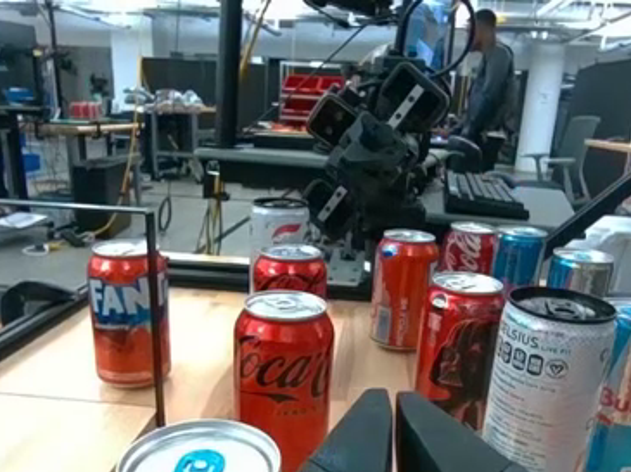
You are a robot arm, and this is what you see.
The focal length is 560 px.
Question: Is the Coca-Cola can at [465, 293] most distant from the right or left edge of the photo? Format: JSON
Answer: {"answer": "left"}

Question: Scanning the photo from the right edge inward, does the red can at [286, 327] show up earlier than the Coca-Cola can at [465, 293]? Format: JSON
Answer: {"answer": "no"}

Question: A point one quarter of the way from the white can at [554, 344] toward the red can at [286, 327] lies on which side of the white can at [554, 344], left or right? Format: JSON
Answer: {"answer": "left"}

